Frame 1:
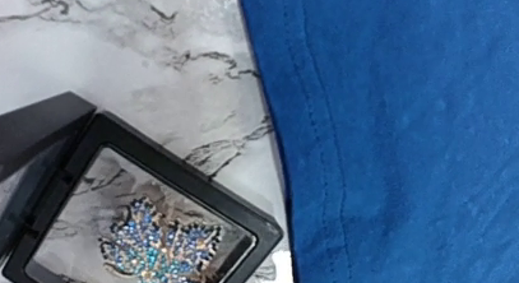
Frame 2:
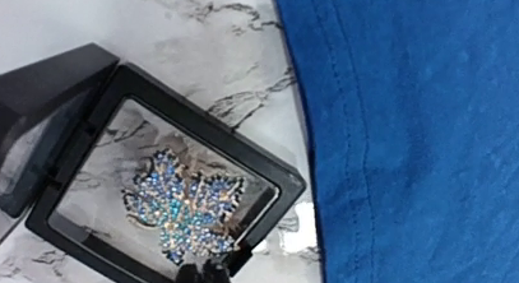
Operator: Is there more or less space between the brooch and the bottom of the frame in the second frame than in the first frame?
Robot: more
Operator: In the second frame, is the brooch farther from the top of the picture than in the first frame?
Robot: no
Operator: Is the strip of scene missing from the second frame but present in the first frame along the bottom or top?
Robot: top
